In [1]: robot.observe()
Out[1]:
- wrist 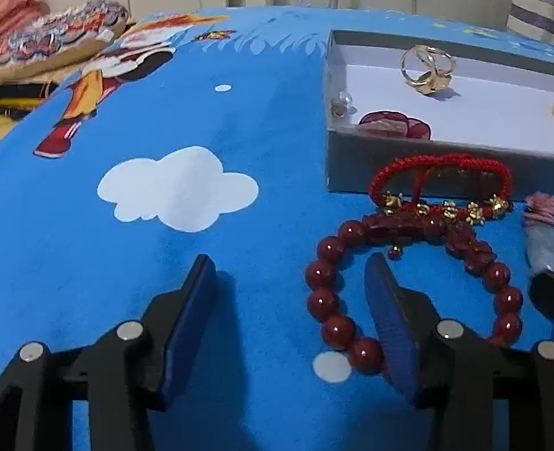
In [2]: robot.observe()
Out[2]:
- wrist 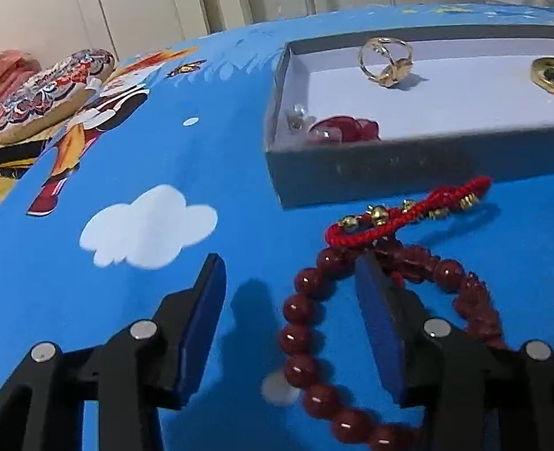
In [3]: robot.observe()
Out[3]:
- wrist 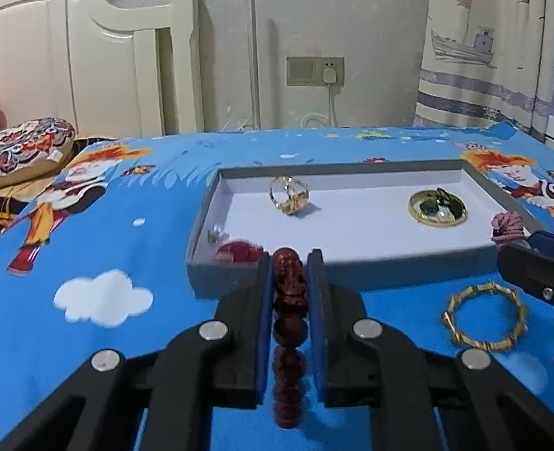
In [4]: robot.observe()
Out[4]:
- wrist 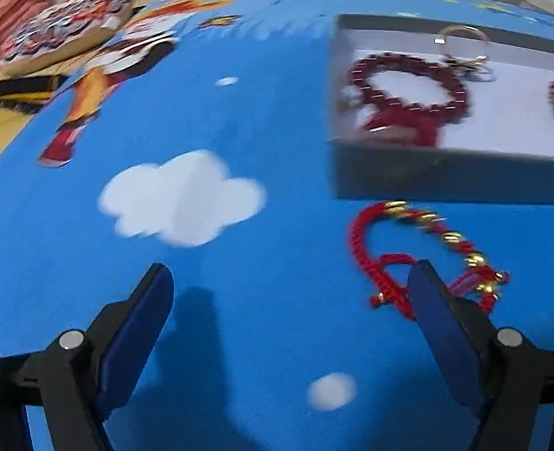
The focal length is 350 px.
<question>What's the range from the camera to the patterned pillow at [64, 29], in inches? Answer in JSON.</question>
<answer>{"answer_in": 21}</answer>
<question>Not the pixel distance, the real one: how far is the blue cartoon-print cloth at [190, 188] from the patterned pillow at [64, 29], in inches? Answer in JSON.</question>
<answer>{"answer_in": 26}</answer>
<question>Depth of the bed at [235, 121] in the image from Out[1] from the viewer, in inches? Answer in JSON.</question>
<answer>{"answer_in": 9}</answer>
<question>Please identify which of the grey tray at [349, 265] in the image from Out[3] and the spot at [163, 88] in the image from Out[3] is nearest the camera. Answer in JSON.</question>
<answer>{"answer": "grey tray at [349, 265] in the image from Out[3]"}</answer>
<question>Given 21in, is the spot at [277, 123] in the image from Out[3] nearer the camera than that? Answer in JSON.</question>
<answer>{"answer": false}</answer>
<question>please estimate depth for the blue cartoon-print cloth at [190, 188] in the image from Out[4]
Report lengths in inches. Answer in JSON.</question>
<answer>{"answer_in": 7}</answer>
